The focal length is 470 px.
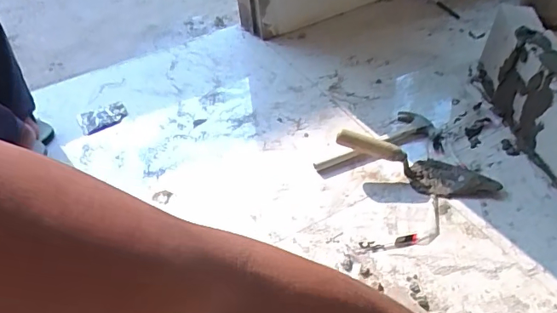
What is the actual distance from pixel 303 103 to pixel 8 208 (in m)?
0.98

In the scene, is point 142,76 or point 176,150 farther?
point 142,76

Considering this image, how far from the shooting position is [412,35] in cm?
131.8

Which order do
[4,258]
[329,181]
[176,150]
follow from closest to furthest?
1. [4,258]
2. [329,181]
3. [176,150]

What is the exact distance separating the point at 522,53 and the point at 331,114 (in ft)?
1.37

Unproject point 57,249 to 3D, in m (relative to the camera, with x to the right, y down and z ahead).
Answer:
(-0.087, 0.037, 0.185)

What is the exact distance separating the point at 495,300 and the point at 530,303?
4.9 centimetres

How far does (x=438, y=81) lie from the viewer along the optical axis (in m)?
1.16

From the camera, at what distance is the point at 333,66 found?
1213mm

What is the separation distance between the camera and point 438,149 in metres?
0.98

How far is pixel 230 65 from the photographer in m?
1.31

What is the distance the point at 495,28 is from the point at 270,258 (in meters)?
1.06

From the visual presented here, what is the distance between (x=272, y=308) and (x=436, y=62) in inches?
43.18

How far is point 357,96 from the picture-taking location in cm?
113.1

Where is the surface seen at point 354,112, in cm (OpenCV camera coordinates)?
(17.7, -10.2, 109.7)

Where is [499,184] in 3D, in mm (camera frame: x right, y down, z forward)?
(414, 54, 884)

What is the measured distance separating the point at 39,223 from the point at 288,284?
13.4 cm

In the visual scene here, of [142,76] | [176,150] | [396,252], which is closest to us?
[396,252]

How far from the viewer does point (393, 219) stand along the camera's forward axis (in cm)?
86.2

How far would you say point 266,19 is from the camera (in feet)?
4.51

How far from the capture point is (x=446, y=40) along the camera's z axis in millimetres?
1276

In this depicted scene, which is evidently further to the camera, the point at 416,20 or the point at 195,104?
the point at 416,20
